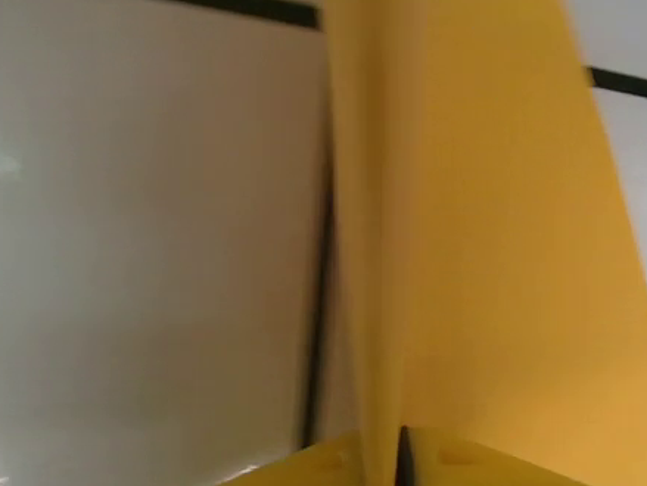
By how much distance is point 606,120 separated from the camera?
0.378 ft

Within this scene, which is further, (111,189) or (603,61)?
(603,61)

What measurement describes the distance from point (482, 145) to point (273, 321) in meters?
0.05

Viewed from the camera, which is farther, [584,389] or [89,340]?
[584,389]

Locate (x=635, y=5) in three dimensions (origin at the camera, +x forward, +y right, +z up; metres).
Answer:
(0.113, 0.064, 0.049)

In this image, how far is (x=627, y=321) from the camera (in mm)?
125

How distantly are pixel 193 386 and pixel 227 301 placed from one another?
15 millimetres

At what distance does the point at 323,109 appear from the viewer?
0.10 metres

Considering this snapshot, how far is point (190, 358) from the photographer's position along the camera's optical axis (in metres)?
0.10

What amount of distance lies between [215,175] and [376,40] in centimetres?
3.7

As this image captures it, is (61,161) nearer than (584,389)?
Yes

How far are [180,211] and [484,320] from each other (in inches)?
2.45

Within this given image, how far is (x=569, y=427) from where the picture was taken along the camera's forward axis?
0.12 metres

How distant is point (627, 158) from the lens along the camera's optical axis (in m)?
0.12

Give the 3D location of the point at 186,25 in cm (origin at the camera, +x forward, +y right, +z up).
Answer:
(9.0, -2.0, 3.3)

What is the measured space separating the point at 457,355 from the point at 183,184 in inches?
2.43

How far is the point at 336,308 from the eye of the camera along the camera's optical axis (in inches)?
4.11

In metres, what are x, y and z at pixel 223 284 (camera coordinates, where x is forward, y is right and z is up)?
(0.098, -0.016, -0.007)

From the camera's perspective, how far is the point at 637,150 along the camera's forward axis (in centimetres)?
11.9

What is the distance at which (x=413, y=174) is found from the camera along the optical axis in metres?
0.11

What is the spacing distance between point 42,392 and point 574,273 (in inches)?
3.97
